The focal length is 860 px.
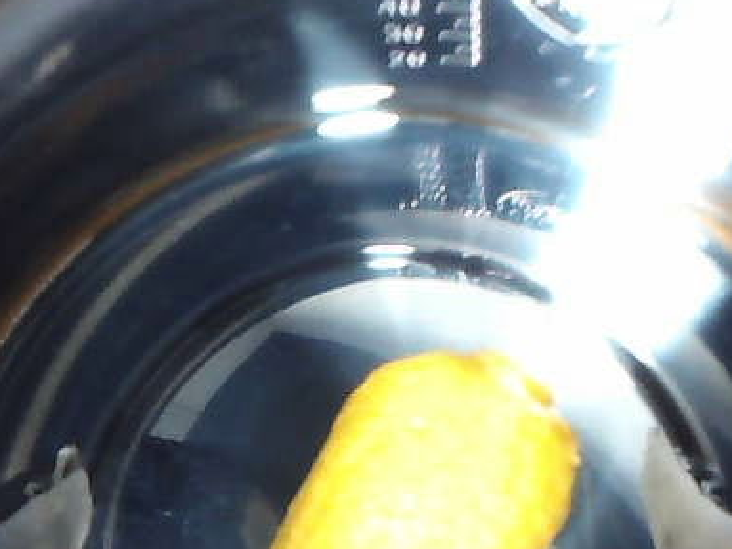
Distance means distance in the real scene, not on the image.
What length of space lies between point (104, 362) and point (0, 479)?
0.102 ft

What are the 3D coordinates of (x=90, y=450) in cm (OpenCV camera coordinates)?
(-6.1, 3.9, 19.1)

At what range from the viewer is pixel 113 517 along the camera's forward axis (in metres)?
0.191

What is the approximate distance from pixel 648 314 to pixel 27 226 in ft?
0.390

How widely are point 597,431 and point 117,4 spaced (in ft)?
0.399

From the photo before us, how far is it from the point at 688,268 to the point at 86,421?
0.129 meters

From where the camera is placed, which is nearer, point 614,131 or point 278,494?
point 614,131

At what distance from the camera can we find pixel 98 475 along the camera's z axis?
192 millimetres

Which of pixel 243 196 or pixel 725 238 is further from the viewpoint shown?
pixel 243 196

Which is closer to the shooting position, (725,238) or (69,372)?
(725,238)

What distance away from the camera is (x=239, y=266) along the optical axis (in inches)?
7.61

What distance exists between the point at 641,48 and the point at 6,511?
107 millimetres

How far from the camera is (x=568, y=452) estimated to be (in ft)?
0.447

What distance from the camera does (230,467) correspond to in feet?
0.630

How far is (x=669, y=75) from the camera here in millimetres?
130

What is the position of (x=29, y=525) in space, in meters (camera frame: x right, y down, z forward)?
(-0.042, 0.031, 0.106)

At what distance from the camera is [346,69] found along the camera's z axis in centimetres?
14.8

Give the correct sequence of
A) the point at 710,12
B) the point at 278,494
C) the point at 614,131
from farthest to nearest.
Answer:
the point at 278,494, the point at 614,131, the point at 710,12

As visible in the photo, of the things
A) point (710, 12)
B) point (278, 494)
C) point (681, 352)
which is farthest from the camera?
point (278, 494)

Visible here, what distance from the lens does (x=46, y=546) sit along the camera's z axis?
0.365 feet

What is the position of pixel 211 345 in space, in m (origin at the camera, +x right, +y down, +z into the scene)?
(-0.036, 0.016, 0.199)

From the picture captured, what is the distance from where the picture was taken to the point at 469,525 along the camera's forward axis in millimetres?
128

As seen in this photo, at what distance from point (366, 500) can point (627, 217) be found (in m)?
0.071
